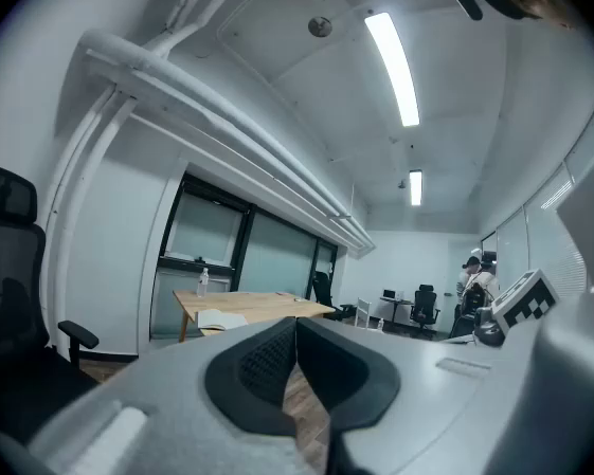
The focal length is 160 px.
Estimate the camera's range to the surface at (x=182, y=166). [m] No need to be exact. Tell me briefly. 1.1 m, roughly.
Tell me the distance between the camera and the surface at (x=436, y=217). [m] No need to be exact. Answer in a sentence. Its depth is about 3.6 m.
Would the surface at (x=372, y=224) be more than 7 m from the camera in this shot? no
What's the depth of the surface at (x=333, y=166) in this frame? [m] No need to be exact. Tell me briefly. 2.9 m.
